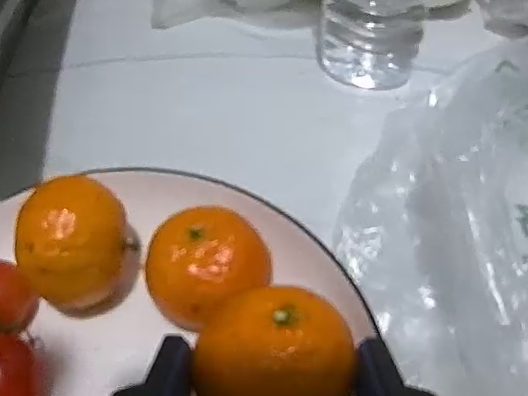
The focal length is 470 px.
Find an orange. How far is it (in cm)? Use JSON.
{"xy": [274, 359], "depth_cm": 10.3}
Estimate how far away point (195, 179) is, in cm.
16.9
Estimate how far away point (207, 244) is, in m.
0.139
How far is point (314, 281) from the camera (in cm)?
14.6
